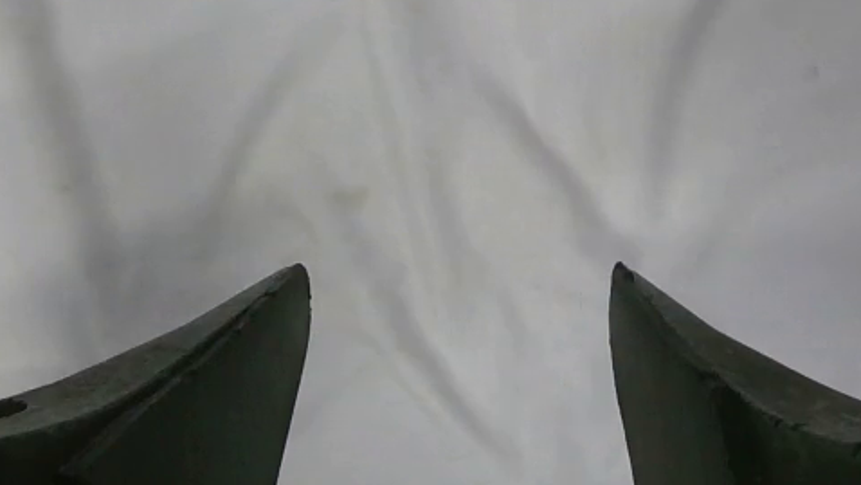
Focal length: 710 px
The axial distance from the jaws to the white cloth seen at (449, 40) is 157 millimeters.
